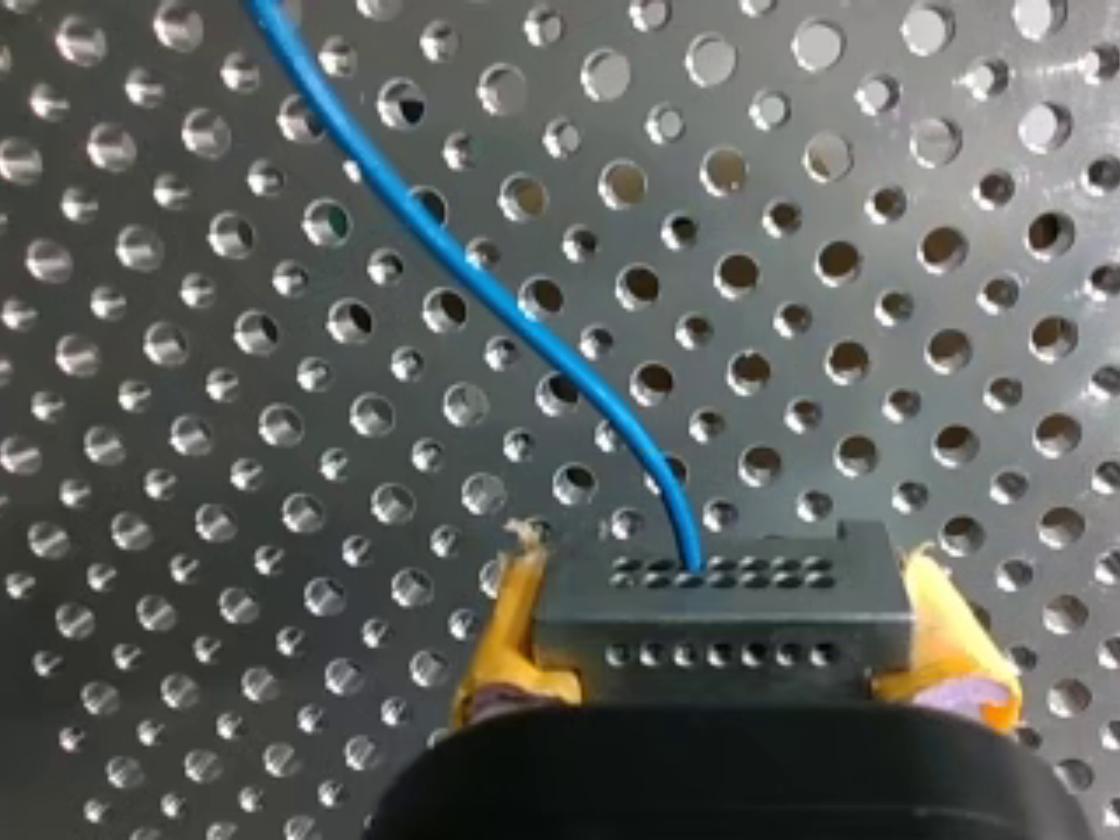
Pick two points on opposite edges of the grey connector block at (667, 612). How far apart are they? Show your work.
Real size ≈ 4.3 cm
Opposite edges: (537, 612), (908, 612)
Size in the image = 908 - 537 = 371 px
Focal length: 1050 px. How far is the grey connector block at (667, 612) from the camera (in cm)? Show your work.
Distance = focal length × real size / size in the image = 1050 × 4.3 / 371 = 12.2 cm
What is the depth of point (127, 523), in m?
0.23
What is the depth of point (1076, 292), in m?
0.21
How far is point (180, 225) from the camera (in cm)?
21.4
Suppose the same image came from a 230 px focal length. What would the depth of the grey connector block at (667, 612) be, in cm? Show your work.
Distance = focal length × real size / size in the image = 230 × 4.3 / 371 = 2.7 cm
